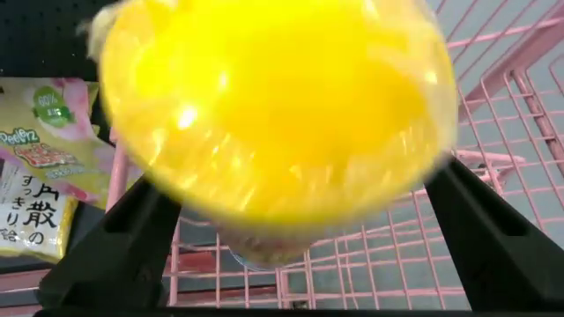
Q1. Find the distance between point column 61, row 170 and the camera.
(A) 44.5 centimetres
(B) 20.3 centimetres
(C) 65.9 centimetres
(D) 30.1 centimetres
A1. D

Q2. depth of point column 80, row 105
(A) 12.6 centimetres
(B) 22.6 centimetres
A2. B

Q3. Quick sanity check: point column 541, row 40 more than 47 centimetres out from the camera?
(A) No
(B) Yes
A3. A

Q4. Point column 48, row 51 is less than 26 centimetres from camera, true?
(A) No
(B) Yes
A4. A

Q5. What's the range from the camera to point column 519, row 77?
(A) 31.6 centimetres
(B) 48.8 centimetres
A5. A

